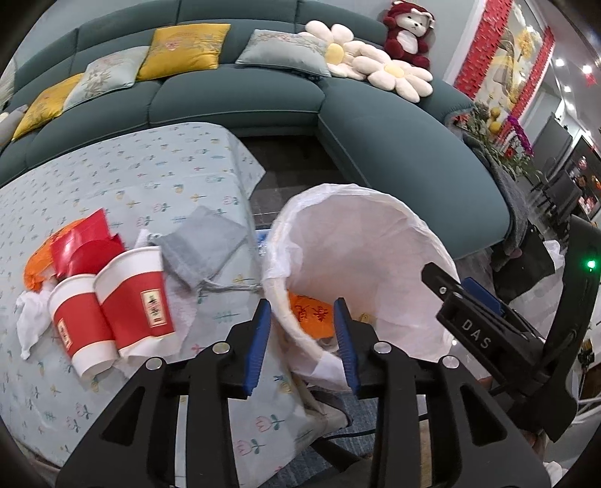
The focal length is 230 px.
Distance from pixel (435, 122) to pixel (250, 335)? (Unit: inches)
approximately 46.0 in
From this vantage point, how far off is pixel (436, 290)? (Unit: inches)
approximately 6.0 in
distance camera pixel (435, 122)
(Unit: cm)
approximately 84.4 cm
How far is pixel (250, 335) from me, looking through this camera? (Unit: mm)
approximately 87 mm
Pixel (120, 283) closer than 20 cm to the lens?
yes
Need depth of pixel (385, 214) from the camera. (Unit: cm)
approximately 32.3 cm
